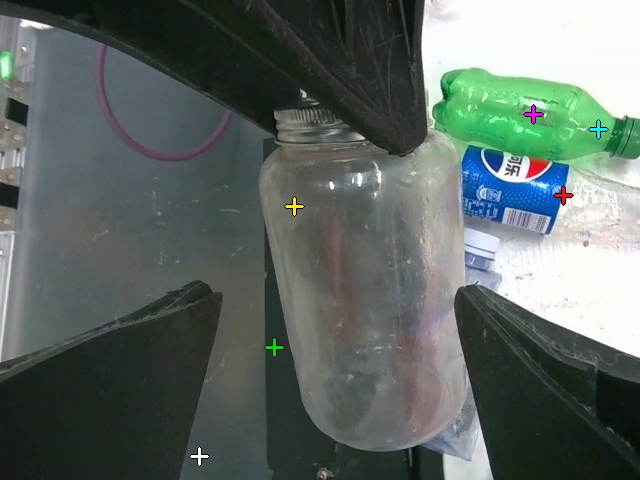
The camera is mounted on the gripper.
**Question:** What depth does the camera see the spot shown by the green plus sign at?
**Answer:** 0.424 meters.

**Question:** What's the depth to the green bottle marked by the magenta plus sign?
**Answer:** 0.323 meters.

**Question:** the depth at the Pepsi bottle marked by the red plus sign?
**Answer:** 0.301 meters.

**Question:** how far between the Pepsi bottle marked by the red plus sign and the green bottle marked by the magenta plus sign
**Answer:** 0.069 meters.

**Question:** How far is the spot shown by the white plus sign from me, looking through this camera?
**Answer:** 0.435 meters.

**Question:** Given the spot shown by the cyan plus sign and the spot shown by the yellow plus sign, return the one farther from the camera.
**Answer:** The spot shown by the cyan plus sign.

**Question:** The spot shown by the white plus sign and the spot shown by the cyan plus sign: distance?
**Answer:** 0.461 meters.

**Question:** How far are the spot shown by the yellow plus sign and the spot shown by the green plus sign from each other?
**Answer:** 0.309 meters.

